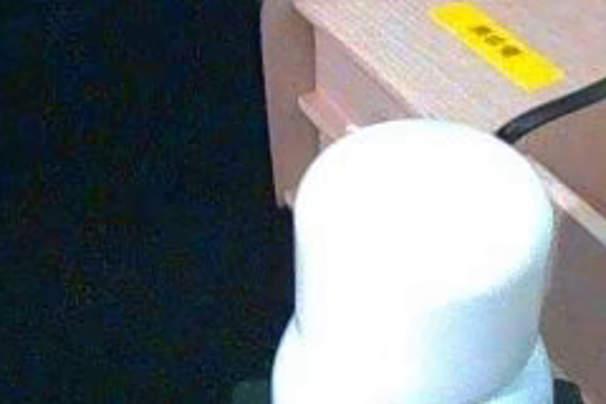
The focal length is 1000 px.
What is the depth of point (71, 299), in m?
0.321
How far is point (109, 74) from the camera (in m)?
0.432
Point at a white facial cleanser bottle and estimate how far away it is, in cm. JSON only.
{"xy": [412, 374], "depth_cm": 12.1}
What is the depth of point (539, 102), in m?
0.264
